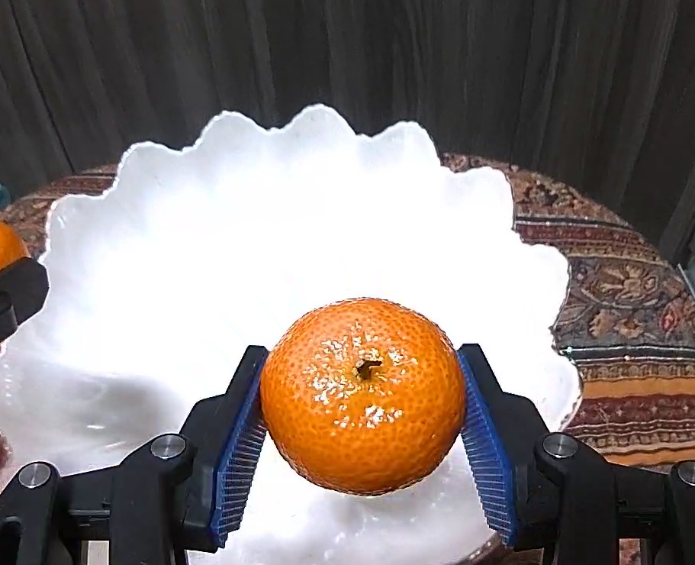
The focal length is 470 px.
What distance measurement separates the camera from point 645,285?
26.5cm

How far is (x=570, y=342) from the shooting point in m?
0.245

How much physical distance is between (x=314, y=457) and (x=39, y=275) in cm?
10.8

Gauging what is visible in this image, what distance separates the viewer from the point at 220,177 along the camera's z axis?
0.295 metres

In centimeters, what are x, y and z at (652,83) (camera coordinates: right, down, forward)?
(29.4, -18.3, 35.3)

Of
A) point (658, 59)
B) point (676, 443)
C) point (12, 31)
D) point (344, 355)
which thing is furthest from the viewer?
point (12, 31)

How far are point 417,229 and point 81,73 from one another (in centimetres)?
66.5

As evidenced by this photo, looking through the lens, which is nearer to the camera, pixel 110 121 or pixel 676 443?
pixel 676 443

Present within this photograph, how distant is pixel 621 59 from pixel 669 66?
9.5 cm

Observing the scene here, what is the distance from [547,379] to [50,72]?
821mm

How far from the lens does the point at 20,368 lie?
0.198 m

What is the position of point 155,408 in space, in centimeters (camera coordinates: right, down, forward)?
(-10.1, 6.8, 22.9)

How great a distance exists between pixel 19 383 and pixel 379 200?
23.0 centimetres

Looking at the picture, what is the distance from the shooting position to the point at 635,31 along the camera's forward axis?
36.2 centimetres

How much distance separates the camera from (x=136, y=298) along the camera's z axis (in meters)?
0.269

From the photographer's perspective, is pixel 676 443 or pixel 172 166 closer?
pixel 676 443

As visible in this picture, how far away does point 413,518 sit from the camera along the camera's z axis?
17.4cm

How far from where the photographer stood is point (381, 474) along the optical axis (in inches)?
3.65

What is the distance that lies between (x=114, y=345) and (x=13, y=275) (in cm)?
14.0

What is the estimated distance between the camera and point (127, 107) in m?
0.676

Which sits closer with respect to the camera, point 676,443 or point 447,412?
point 447,412

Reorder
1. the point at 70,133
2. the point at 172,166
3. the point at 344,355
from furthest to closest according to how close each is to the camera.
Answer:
the point at 70,133, the point at 172,166, the point at 344,355

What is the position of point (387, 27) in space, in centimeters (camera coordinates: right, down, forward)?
(5.3, -34.6, 57.7)
